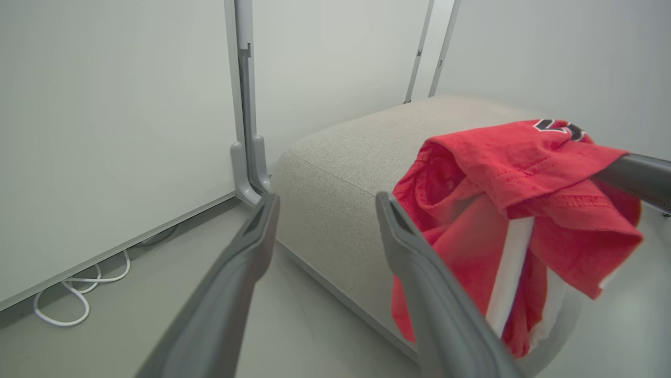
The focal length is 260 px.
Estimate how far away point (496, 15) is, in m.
1.12
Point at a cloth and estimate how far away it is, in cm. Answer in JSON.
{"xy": [503, 199], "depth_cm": 13.5}
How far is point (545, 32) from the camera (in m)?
1.01
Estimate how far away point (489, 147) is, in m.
0.15
